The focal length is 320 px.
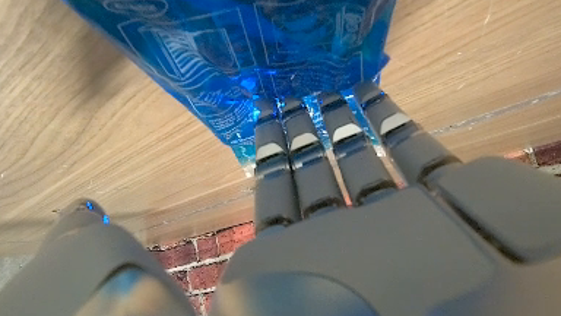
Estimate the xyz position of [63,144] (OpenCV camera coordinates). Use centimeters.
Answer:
(-15.2, -0.9, 22.5)

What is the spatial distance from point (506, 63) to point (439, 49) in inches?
2.61

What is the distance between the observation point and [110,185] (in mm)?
338

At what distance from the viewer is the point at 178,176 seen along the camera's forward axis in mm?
346

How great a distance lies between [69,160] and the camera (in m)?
0.253

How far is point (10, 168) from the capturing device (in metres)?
0.251

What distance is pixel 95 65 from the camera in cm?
14.8

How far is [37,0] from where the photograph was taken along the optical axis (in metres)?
0.109

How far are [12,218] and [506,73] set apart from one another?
53.9cm

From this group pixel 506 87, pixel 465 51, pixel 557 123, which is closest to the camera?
pixel 465 51

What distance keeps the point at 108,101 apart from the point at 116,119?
0.022m

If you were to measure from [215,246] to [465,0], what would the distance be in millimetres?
898

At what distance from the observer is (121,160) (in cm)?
27.2

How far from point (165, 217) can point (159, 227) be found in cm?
12.5

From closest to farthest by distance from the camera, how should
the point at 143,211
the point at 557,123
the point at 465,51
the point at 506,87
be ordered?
1. the point at 465,51
2. the point at 506,87
3. the point at 557,123
4. the point at 143,211

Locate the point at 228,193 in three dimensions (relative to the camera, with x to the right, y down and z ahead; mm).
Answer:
(-76, 46, 475)

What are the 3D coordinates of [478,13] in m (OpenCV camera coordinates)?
(0.098, -0.066, 0.159)

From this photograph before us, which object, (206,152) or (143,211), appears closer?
(206,152)

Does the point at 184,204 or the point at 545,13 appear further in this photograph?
the point at 184,204

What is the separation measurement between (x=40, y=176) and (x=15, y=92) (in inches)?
5.78

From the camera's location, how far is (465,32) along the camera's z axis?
173mm

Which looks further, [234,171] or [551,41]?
[234,171]

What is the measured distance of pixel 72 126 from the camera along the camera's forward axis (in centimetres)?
20.1
